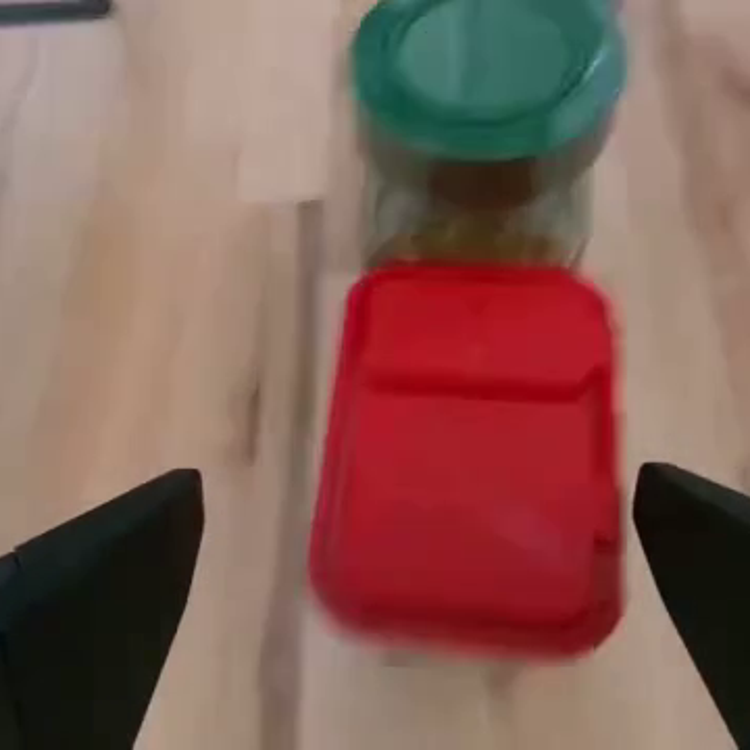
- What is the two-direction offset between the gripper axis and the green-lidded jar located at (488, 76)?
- It's 9 millimeters to the right and 64 millimeters up in the gripper's frame.
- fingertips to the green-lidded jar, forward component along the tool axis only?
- 18 millimeters along the approach axis.
